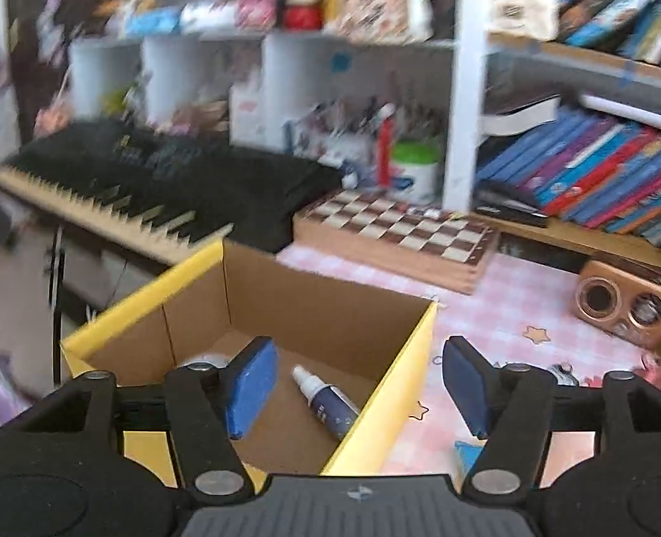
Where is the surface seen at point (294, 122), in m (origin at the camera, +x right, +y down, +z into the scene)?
(-0.080, -0.316, 0.987)

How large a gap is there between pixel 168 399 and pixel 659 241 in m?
0.810

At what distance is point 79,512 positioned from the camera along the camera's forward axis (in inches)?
1.91

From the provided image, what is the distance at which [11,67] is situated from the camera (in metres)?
1.888

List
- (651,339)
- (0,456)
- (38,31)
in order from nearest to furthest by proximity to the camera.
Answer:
1. (0,456)
2. (651,339)
3. (38,31)

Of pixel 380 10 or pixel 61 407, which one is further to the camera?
pixel 380 10

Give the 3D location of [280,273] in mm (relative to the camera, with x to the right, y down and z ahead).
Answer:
(-50, 5, 472)

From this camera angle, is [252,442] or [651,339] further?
[651,339]

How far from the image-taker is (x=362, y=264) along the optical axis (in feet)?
2.243

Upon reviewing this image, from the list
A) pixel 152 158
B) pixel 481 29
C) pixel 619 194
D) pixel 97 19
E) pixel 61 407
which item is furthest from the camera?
pixel 97 19

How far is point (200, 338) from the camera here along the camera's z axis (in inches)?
19.86

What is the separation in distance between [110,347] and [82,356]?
0.034 m

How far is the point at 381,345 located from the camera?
450mm

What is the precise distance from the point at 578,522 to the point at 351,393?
0.432 metres

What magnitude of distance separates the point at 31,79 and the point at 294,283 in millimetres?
2188

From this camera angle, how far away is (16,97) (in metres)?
1.973

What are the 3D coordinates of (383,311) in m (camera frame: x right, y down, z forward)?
(0.048, 0.039, 0.429)

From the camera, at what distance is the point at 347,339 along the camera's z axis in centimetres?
46.8

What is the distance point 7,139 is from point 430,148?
229.9 cm

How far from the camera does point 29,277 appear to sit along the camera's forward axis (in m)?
1.954

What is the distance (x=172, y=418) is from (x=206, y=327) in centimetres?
45.1

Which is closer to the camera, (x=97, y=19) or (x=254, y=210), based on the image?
(x=254, y=210)

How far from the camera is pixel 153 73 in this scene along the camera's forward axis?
106.5cm
